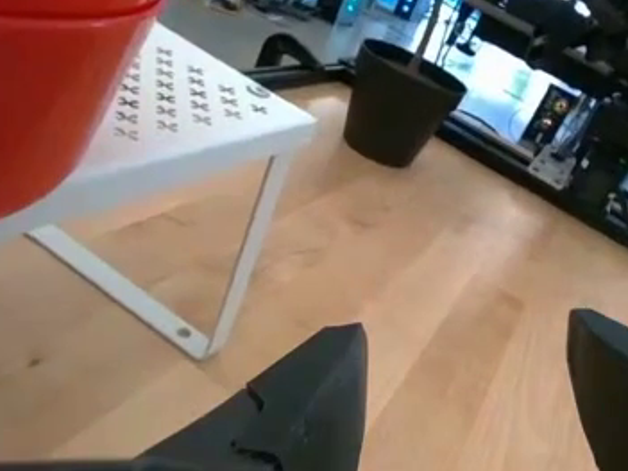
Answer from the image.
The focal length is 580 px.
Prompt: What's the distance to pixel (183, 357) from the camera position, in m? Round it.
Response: Its depth is about 0.30m.

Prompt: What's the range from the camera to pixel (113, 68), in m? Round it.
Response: Somewhere near 0.13m.

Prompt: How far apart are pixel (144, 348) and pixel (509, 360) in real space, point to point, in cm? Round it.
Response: Close to 23cm.

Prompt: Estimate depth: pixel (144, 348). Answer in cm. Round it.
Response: Its depth is about 29cm.

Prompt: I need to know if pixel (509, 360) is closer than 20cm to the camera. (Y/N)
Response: N

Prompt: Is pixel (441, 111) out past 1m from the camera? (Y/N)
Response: N

